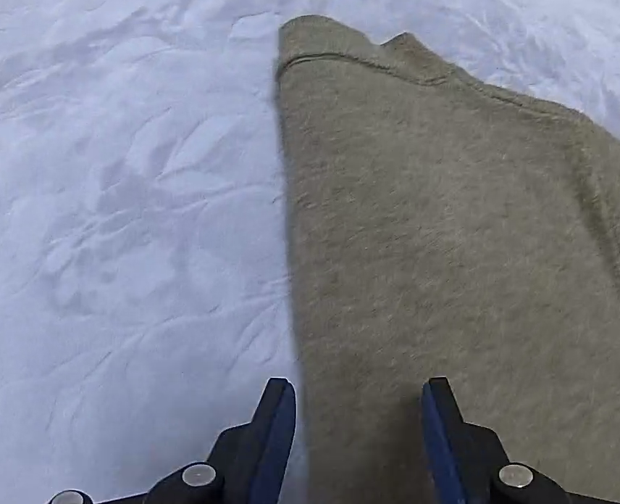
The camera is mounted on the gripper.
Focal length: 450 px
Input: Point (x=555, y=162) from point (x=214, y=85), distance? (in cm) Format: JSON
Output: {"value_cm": 17.1}
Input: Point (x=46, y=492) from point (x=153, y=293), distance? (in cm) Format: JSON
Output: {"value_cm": 9.5}
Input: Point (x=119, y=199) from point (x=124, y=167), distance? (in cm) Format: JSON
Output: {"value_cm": 1.5}
